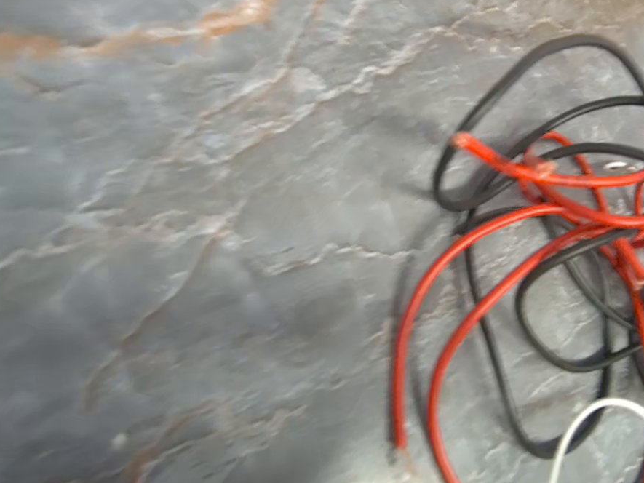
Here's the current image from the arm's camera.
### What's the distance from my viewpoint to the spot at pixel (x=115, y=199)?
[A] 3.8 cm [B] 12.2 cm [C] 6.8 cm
[B] 12.2 cm

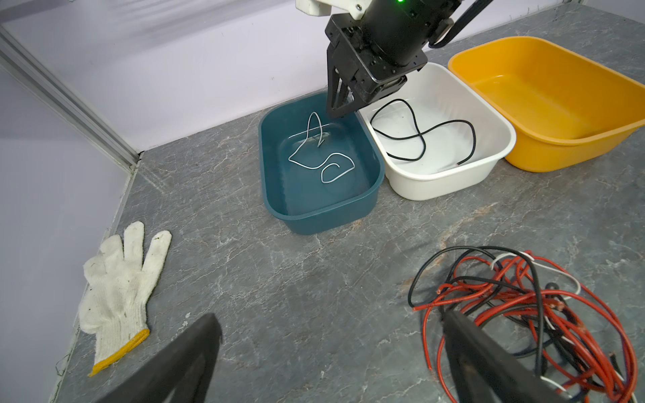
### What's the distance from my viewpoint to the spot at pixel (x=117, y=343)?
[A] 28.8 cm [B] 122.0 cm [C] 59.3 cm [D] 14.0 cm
[A] 28.8 cm

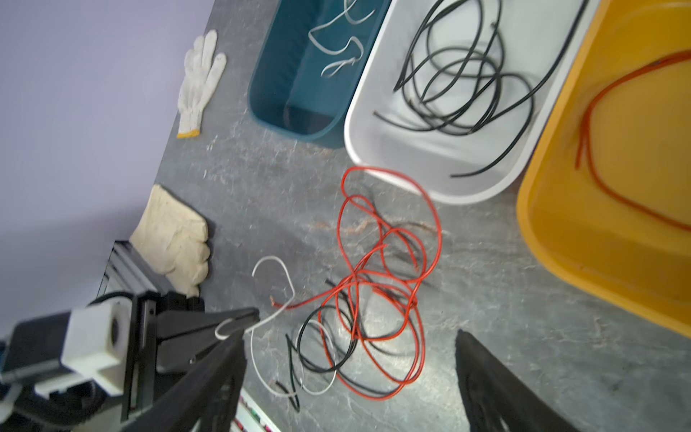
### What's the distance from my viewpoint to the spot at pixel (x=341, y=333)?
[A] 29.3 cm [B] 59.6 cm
[A] 29.3 cm

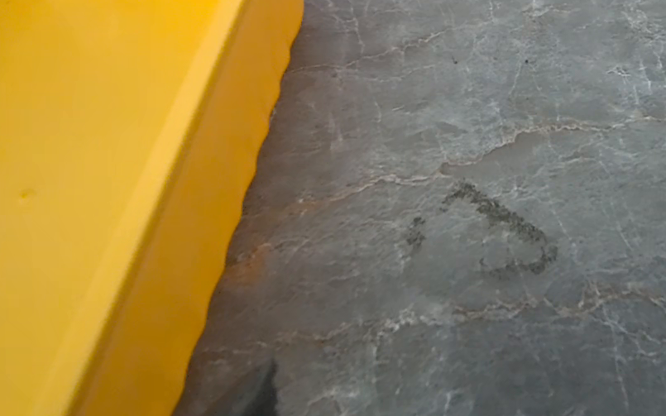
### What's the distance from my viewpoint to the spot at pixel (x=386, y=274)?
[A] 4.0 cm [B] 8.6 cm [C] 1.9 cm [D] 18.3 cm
[D] 18.3 cm

